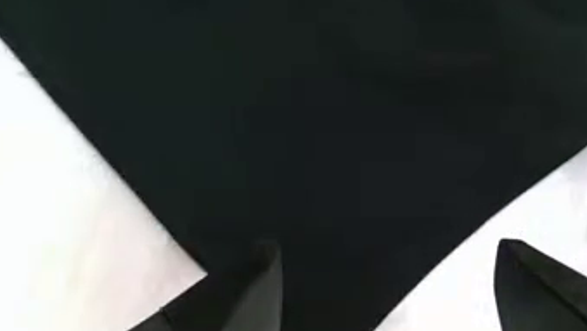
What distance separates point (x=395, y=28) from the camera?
about 19.4 cm
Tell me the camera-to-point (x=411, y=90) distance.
about 19.3 cm
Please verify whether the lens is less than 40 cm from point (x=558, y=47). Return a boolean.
true
